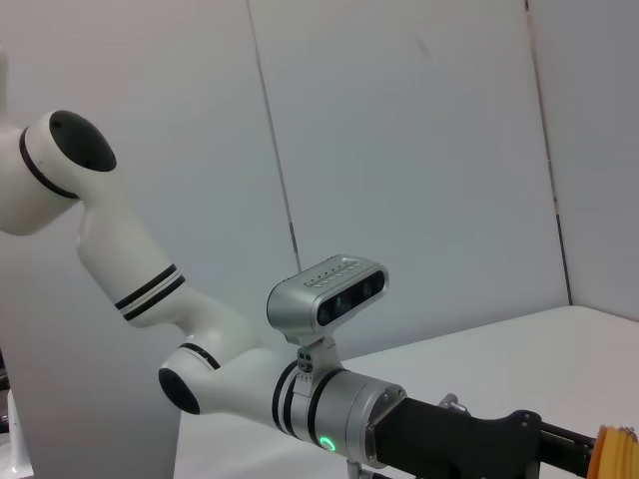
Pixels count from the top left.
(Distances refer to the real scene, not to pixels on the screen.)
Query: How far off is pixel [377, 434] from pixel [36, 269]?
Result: About 22.7 inches
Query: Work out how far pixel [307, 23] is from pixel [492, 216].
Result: About 15.1 inches
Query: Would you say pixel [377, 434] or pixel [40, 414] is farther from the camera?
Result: Pixel [40, 414]
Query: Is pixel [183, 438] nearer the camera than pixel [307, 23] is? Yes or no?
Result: Yes
